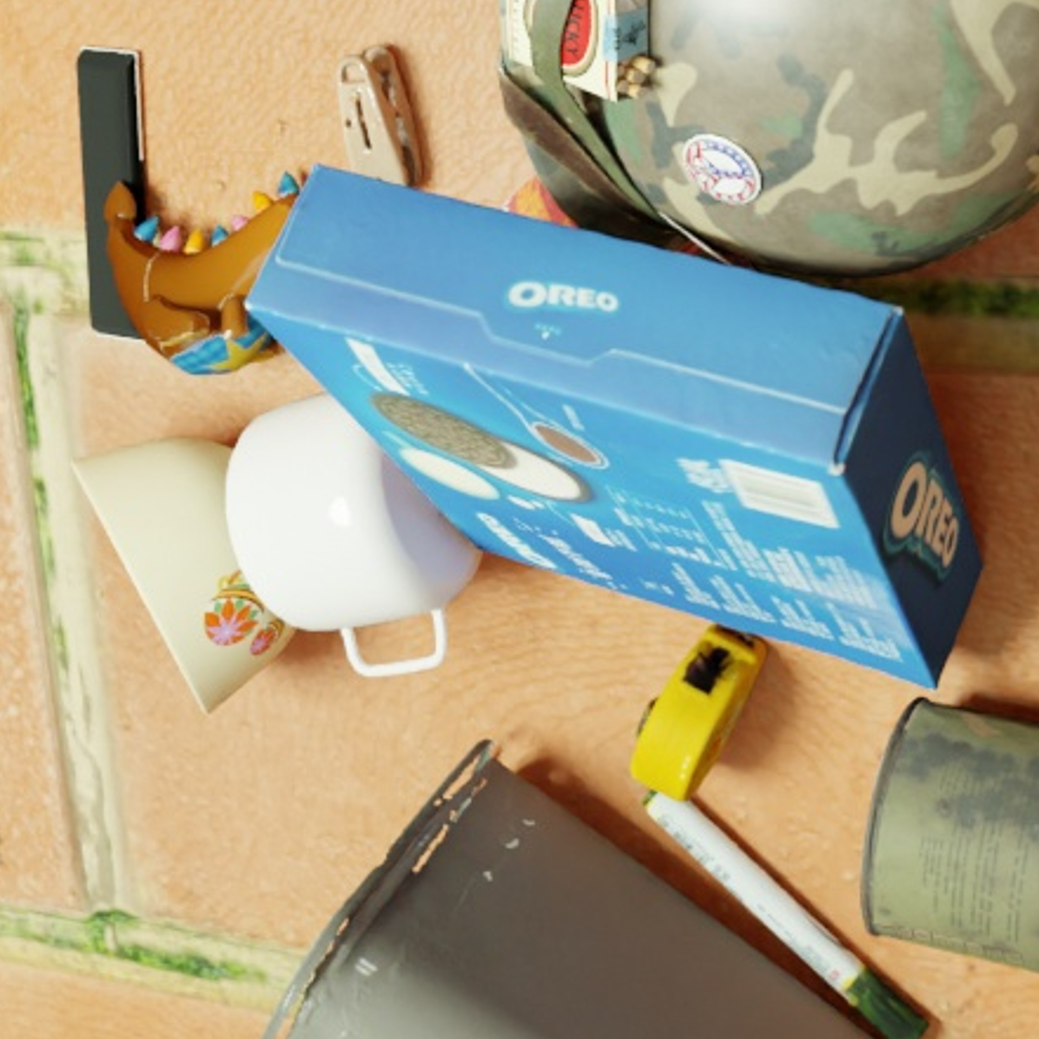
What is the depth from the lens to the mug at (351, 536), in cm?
85.3
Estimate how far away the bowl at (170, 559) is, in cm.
89.4
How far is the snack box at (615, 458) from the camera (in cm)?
72.7
